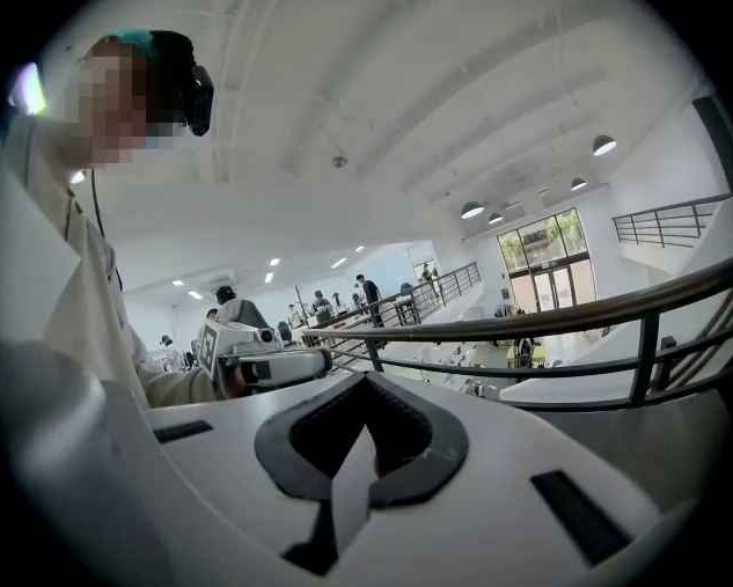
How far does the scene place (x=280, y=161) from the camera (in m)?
2.50

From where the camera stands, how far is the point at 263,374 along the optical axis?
0.506ft

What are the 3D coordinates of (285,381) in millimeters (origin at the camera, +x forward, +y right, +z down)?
(158, -81, 89)

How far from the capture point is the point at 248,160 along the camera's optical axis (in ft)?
7.08

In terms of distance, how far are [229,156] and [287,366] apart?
3.47 m

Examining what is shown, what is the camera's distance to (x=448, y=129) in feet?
9.01

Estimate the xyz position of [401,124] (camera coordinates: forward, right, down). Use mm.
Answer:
(2526, 667, -3282)

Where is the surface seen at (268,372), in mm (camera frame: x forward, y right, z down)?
(155, -98, 79)

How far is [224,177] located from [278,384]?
12.065 ft

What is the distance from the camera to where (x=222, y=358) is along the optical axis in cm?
15.9

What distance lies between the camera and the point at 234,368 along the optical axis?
0.16 m

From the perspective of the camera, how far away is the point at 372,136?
8.760ft

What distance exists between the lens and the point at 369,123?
7.750 feet

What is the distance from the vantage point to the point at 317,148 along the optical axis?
100.50 inches
